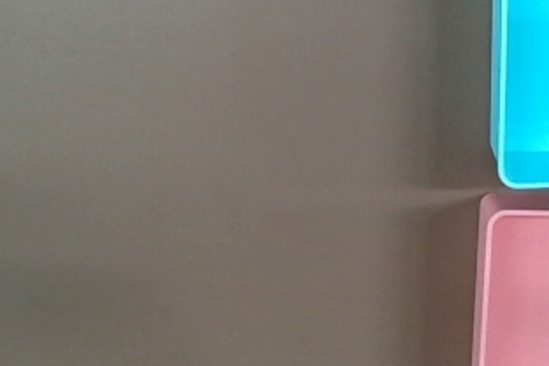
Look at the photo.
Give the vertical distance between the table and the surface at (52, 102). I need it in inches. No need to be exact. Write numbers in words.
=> zero inches
